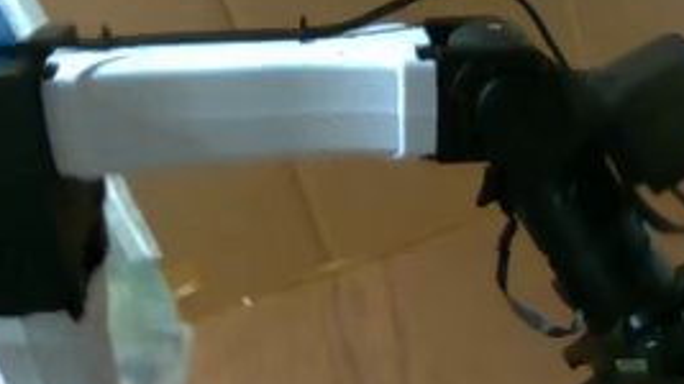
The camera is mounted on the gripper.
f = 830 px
Input: how far away is pixel (395, 172) from the camera in this shot
Answer in centimeters. Tell me briefly.
Output: 107.0 cm.
Input: Is pixel (541, 124) nearer to the point the photo was taken from than pixel (613, 11)?
Output: Yes.
Input: Give me the range from the camera to pixel (324, 103). Answer in centimeters. Tell me briefly.
Output: 37.9 cm or so.
